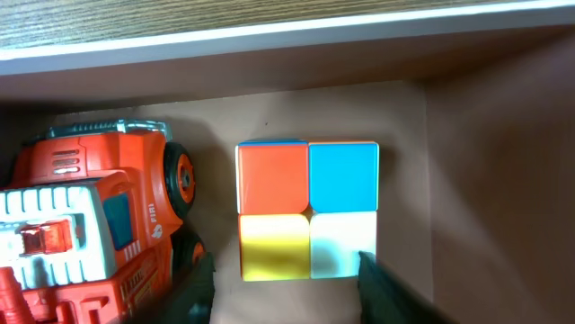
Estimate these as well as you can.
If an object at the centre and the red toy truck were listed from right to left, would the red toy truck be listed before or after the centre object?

after

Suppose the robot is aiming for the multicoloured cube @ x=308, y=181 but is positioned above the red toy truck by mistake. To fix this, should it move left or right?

right

